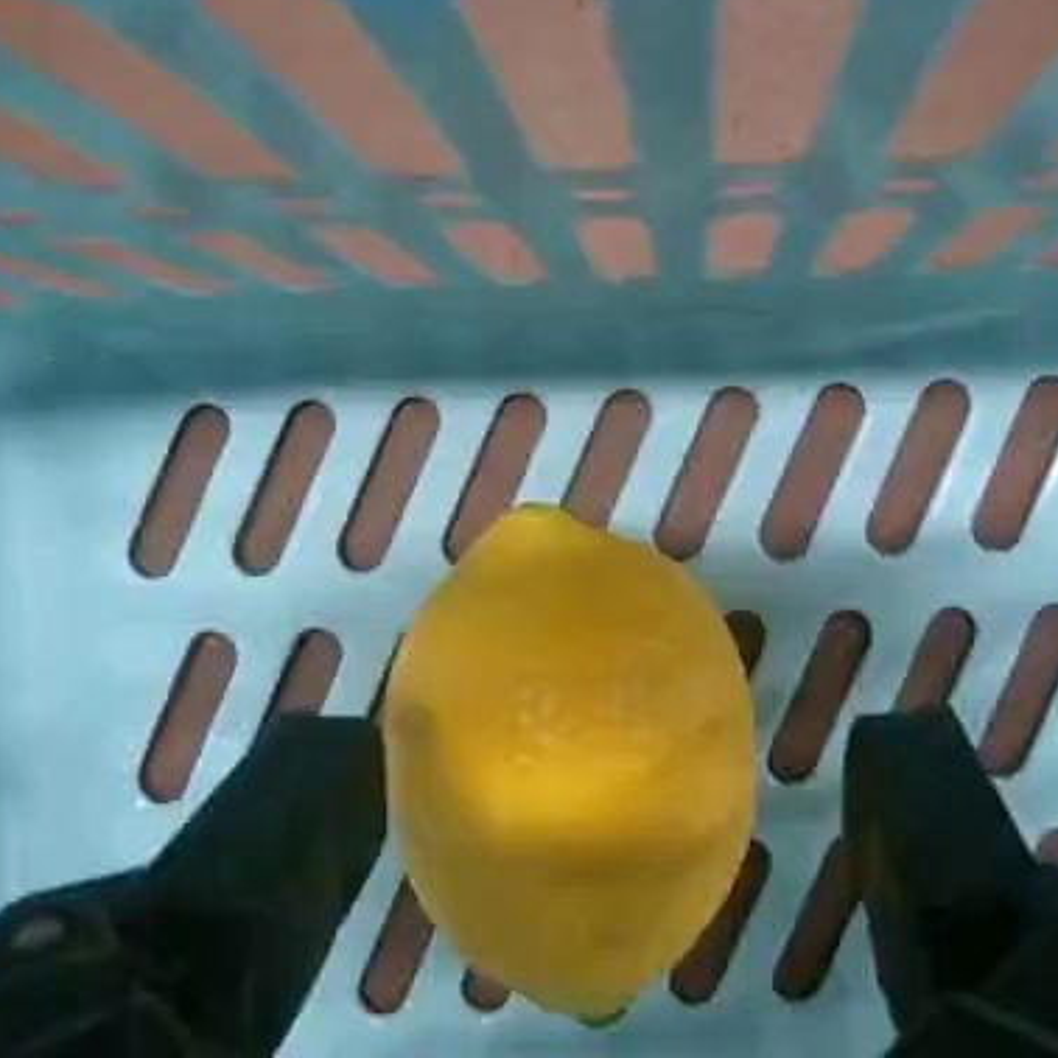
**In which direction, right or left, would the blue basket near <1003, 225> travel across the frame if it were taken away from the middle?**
Right

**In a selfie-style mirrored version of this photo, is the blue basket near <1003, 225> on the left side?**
Yes

